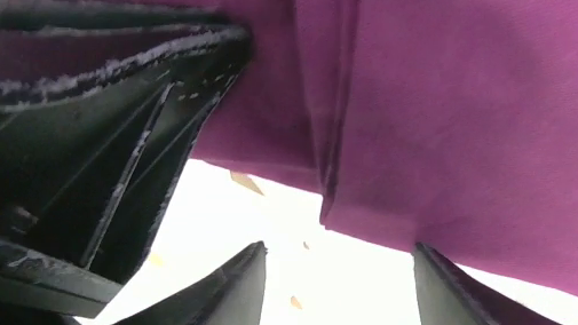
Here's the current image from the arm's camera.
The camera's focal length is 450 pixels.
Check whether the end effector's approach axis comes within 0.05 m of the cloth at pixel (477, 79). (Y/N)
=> N.
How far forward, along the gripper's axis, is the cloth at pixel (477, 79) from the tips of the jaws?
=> 1.5 cm.
